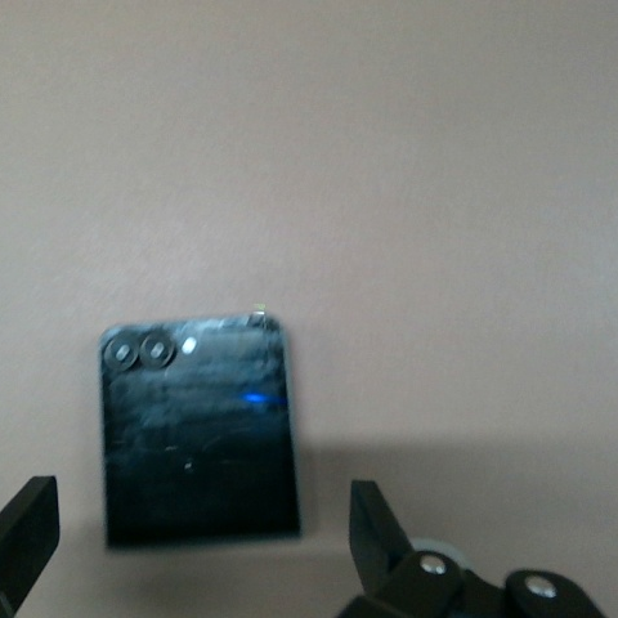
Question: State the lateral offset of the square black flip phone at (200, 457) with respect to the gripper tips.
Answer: left 0.5 centimetres

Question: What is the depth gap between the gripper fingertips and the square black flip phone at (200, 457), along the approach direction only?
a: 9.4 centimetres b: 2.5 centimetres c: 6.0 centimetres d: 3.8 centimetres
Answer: b

